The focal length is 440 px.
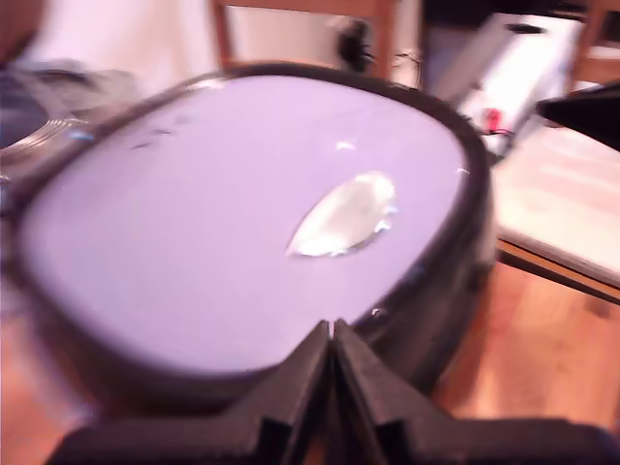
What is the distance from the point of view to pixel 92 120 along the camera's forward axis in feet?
1.67

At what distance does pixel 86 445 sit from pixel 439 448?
0.04 m

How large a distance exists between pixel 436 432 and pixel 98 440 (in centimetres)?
4.3

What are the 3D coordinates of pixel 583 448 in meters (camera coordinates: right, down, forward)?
(0.032, 0.026, 0.052)

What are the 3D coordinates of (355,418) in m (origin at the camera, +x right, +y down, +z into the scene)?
(0.009, 0.040, 0.092)

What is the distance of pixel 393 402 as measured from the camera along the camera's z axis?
8.3cm

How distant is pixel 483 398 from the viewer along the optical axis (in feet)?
1.11

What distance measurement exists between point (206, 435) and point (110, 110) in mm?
552

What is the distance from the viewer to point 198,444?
5.5cm

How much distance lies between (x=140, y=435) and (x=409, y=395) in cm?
5.1

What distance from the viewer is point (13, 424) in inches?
13.90

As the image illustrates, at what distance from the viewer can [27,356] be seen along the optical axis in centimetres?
39.8

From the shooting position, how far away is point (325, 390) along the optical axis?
11.2 centimetres

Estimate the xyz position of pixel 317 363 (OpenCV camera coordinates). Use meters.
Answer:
(0.001, 0.031, 0.102)

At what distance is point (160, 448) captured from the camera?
0.178 ft

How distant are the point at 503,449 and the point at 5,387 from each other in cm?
44.8

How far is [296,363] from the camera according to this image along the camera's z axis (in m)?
0.10
